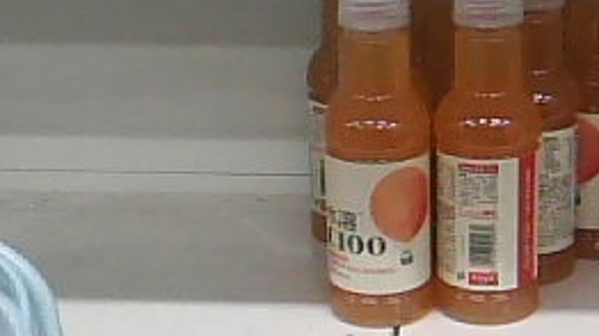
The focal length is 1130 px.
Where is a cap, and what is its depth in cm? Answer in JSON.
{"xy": [483, 8], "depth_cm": 63.1}
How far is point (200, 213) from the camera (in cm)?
85.6
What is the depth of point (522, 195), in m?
0.655
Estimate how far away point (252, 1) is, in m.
0.861
